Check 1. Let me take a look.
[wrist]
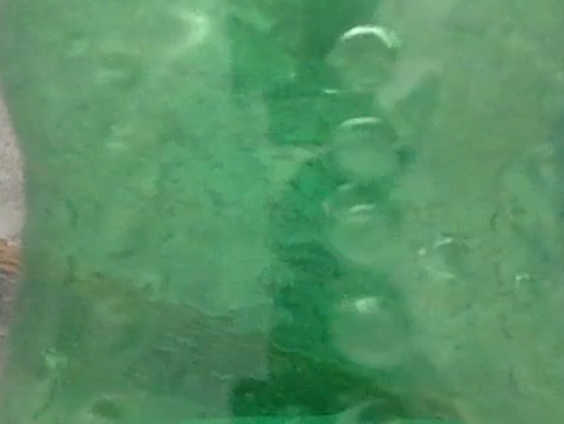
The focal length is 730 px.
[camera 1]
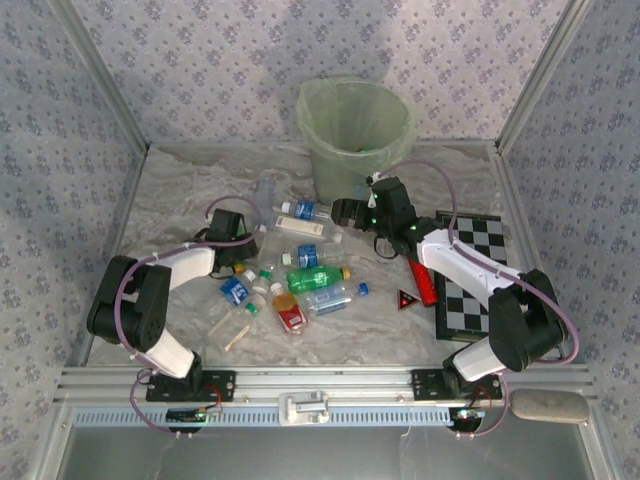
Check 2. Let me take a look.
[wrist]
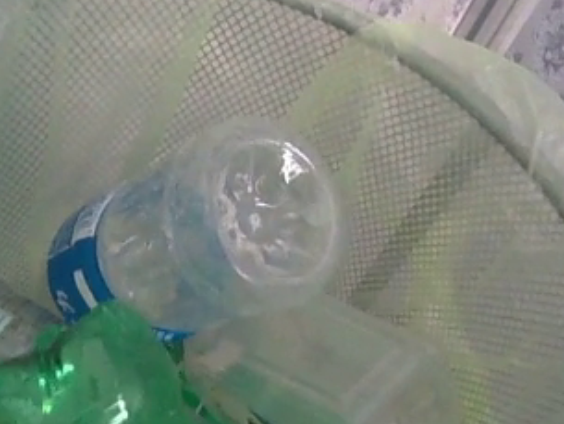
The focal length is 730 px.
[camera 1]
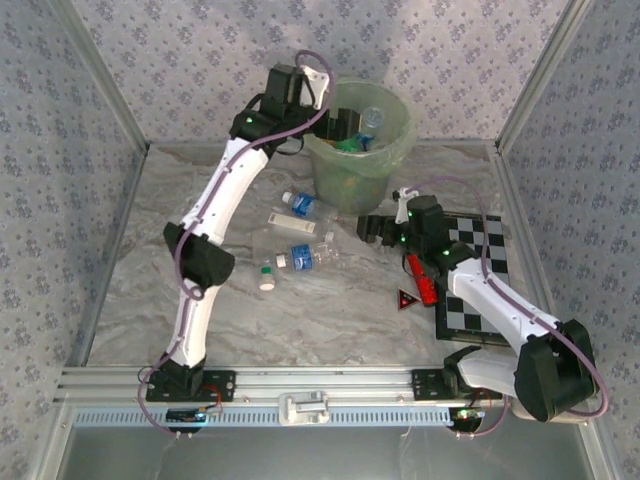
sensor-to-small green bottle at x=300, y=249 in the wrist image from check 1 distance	0.064 metres
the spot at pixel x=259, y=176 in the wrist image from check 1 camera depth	0.067 metres
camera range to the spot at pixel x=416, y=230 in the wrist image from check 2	0.282 metres
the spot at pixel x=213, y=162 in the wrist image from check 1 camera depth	0.068 metres
